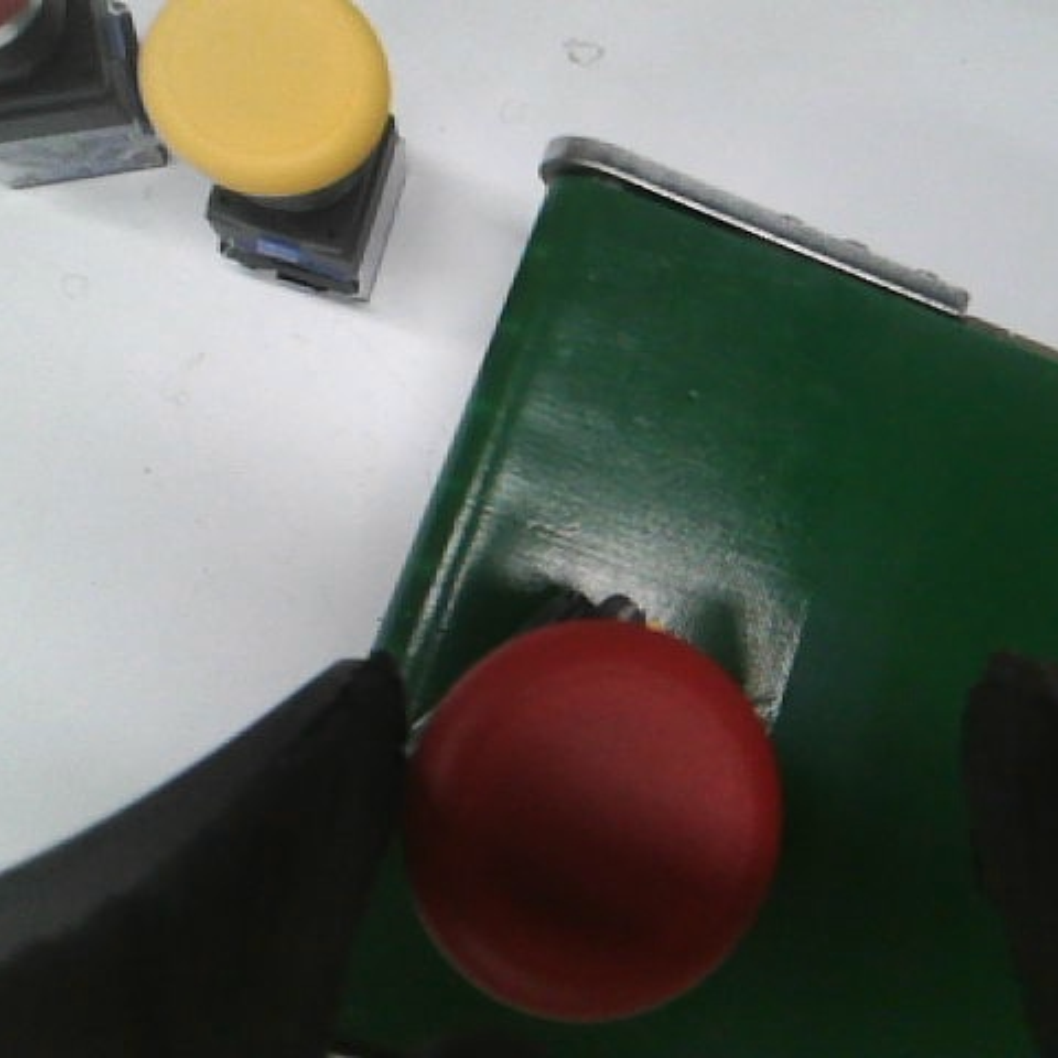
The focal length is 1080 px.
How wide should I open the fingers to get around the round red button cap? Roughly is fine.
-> 0.04 m.
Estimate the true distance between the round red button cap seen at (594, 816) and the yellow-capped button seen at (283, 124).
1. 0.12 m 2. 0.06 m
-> 1
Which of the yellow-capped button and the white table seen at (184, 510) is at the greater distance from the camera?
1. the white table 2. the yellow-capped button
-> 1
